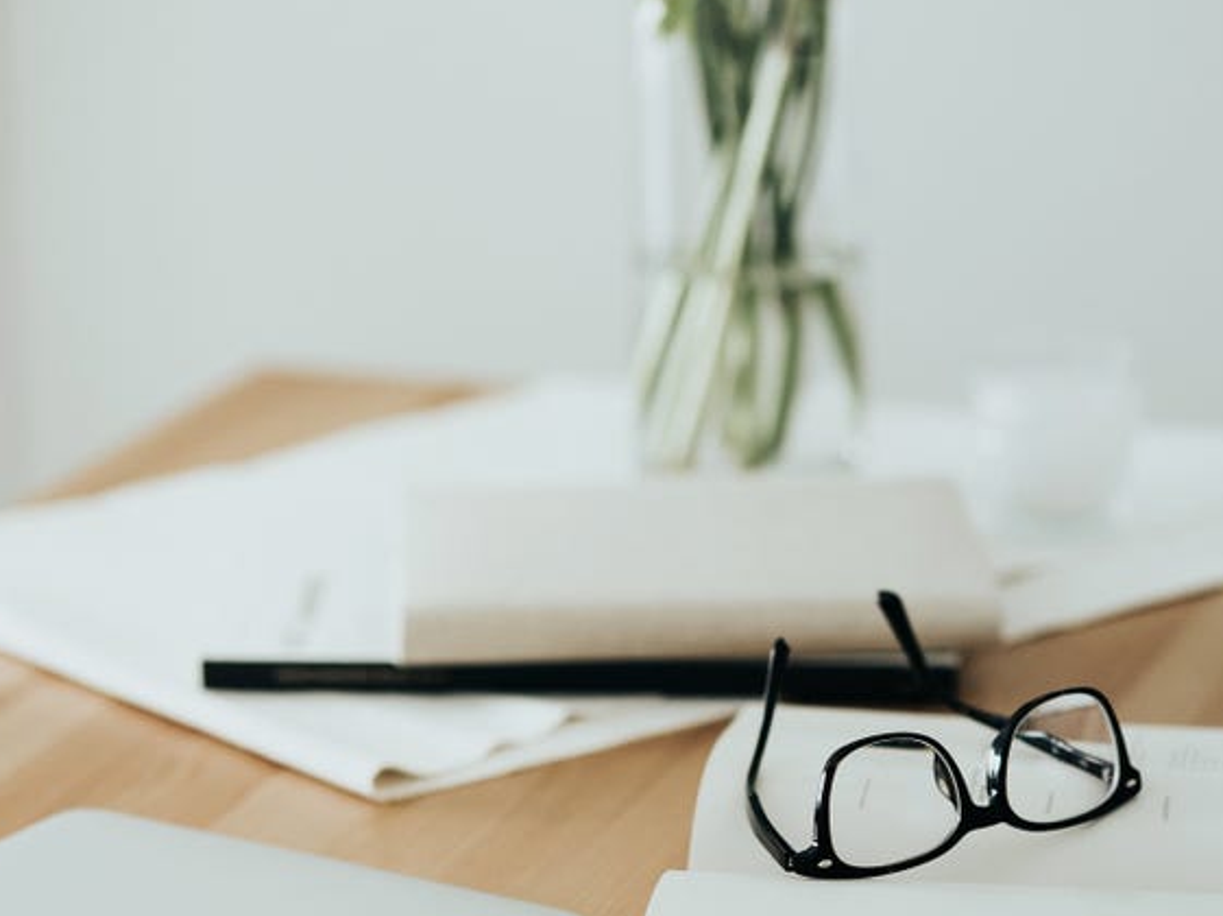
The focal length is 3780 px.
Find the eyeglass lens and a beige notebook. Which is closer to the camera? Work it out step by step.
Eyeglass lens: pixel (1062, 760), depth ≈ 120.5 cm
Beige notebook: pixel (689, 568), depth ≈ 134.8 cm
Depths: 120.5 < 134.8
Closer to the camera: eyeglass lens
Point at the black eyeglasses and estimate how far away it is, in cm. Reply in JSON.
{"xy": [927, 781], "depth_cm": 119.2}
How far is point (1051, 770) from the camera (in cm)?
120.6
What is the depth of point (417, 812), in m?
1.23
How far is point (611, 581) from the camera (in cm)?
133.6
